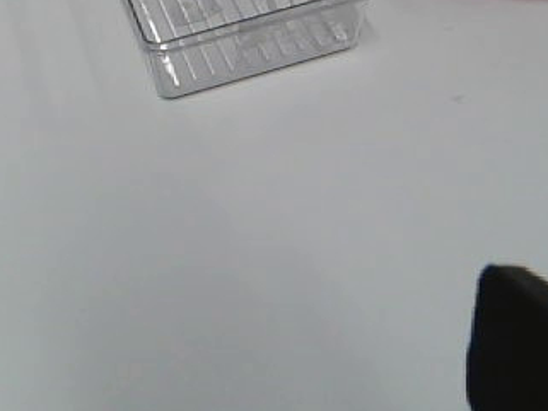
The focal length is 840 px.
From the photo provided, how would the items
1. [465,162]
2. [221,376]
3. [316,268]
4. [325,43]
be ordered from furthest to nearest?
[325,43] → [465,162] → [316,268] → [221,376]

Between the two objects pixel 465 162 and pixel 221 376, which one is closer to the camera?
pixel 221 376

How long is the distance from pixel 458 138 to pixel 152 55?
16.6 centimetres

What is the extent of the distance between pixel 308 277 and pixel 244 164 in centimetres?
7.2

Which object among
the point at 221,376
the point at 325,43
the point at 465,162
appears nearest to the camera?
the point at 221,376

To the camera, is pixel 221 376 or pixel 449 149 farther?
pixel 449 149

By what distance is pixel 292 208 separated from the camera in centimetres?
42.7

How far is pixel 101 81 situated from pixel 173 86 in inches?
1.74

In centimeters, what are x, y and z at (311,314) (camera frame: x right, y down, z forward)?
(1.6, 4.9, 39.5)

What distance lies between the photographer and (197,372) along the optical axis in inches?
14.86

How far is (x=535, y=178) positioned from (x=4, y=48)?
0.304 metres

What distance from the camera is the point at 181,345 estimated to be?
1.261 feet

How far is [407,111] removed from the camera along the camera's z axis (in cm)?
46.5

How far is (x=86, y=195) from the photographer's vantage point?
0.428 metres

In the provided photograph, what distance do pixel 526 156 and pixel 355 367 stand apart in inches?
5.90

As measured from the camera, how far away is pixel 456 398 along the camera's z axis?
1.235 ft

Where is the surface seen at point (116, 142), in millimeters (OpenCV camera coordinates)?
(-85, -34, 449)

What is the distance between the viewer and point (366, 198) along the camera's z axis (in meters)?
0.432

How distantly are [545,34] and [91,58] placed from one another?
263 mm

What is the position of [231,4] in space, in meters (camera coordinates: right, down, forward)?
(-0.026, -0.124, 0.510)

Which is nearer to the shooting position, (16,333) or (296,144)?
(16,333)

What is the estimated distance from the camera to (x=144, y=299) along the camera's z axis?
397mm

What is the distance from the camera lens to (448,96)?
1.546 ft
